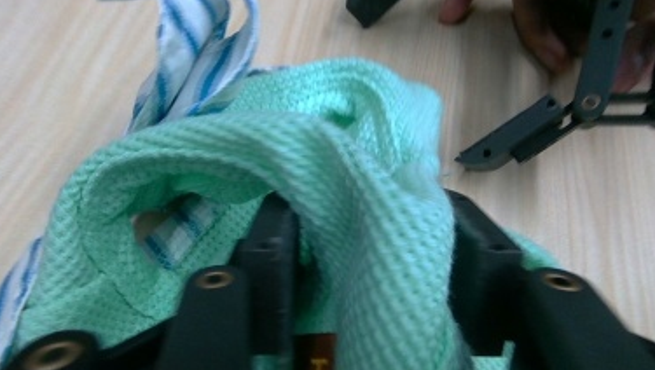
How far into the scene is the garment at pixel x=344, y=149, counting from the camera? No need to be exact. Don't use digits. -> Eight centimetres
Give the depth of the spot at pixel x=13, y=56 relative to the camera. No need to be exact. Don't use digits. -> Sixteen centimetres
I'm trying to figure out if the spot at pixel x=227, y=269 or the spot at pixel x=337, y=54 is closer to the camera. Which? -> The spot at pixel x=227, y=269
